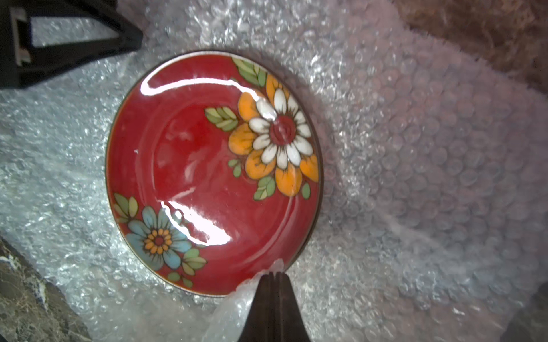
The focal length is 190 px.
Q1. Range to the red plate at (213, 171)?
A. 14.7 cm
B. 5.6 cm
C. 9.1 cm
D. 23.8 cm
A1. A

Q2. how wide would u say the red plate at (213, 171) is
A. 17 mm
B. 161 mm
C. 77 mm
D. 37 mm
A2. B

